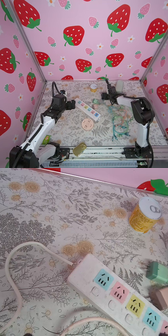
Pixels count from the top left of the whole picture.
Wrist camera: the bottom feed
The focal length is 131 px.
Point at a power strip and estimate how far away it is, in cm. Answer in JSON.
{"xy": [129, 302], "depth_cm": 27.4}
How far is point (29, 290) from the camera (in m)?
0.262
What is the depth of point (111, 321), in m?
0.247
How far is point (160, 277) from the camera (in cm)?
32.6
